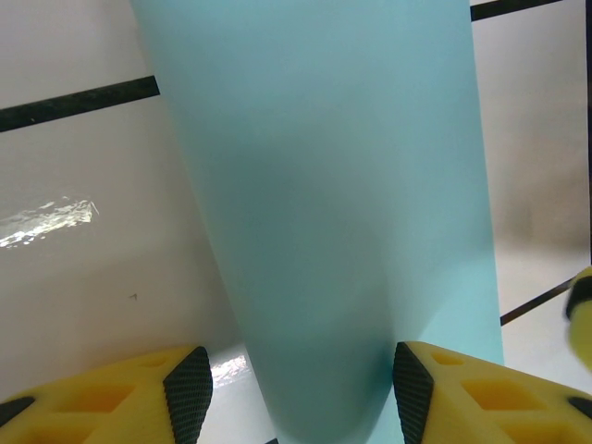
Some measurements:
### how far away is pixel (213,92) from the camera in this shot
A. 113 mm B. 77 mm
B

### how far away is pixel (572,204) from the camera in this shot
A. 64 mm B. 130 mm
B

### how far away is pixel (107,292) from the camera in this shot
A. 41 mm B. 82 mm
B

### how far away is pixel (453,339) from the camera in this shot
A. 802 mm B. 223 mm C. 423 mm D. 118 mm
D

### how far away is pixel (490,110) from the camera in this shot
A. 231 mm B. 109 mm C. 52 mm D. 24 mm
B

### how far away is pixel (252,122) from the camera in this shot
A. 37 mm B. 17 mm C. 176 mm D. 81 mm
D

